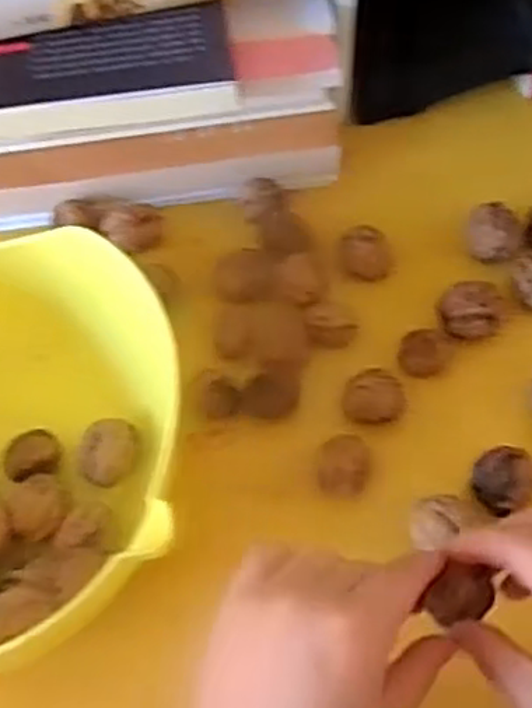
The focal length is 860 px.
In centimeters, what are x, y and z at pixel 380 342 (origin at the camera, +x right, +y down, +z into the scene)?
(6.8, -0.9, 51.6)

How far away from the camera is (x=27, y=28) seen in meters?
0.460

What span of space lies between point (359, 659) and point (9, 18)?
36.6cm

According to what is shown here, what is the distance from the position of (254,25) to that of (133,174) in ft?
0.407

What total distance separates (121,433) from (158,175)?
18.3 cm

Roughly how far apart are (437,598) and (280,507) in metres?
0.140

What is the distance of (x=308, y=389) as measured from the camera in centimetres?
49.6

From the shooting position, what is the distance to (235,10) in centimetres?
50.9

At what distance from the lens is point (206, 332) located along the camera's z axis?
50.9cm

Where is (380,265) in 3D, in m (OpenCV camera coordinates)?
(0.069, -0.056, 0.520)

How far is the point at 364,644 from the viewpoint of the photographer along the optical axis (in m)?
0.313

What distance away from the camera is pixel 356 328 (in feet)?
1.680

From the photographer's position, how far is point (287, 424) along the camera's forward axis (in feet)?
1.620

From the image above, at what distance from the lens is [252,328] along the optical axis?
51.8 cm

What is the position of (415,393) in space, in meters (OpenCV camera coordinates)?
(0.088, 0.021, 0.519)

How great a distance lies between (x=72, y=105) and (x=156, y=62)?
0.178 feet

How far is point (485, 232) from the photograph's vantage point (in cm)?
51.8
